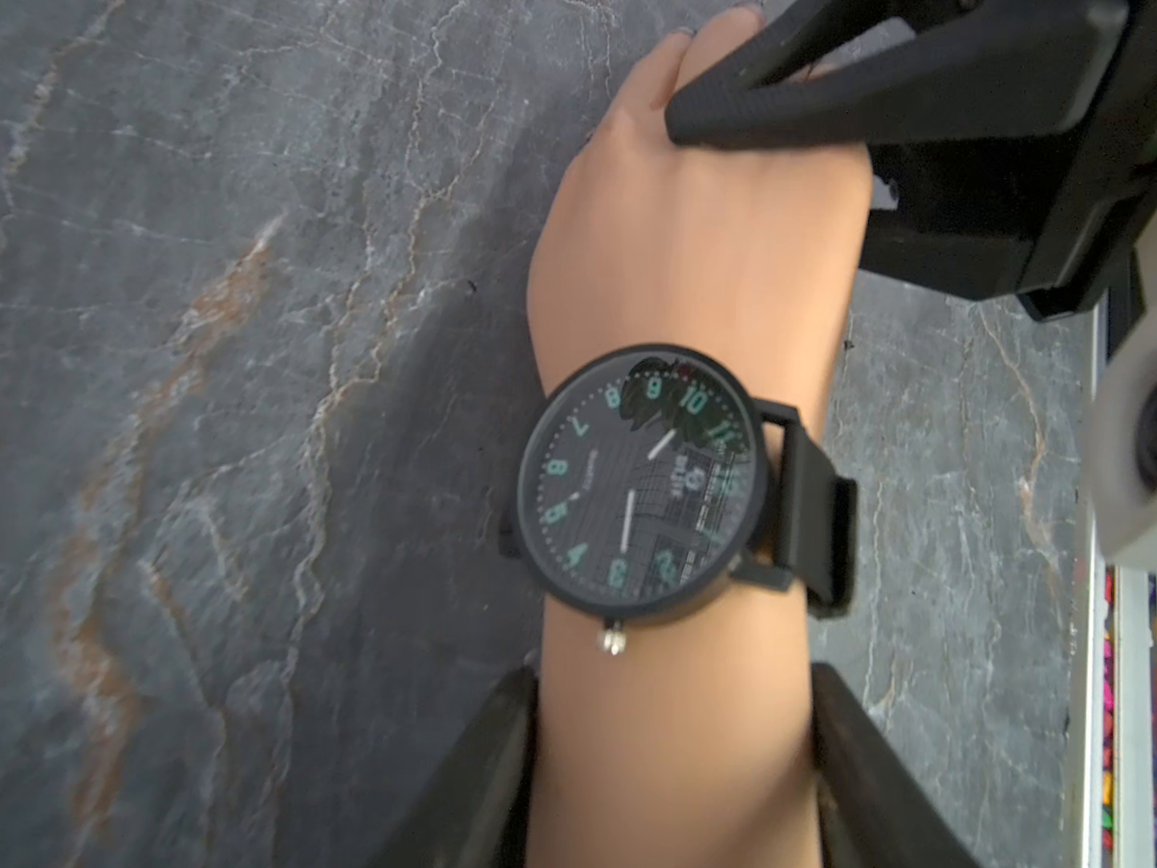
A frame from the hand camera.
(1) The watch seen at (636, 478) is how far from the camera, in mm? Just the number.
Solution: 90
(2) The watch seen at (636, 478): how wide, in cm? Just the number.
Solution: 4.0
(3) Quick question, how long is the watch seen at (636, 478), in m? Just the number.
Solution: 0.058
